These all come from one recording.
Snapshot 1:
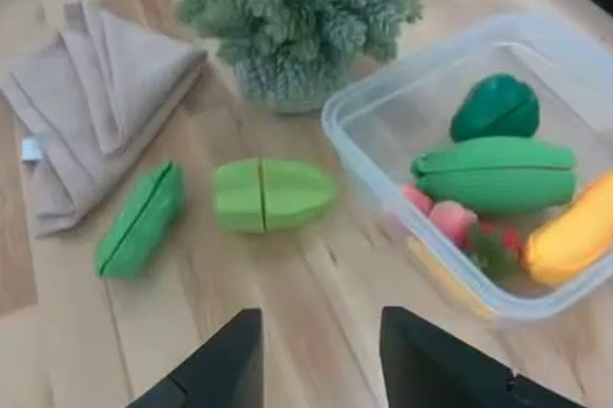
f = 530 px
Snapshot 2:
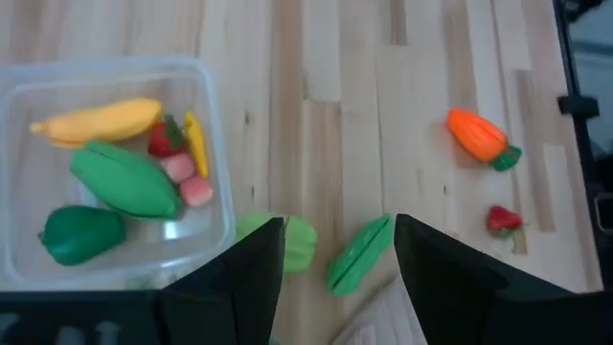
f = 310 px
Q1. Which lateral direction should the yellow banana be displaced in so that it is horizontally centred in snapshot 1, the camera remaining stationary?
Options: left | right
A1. left

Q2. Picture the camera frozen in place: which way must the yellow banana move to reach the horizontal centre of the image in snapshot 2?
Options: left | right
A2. right

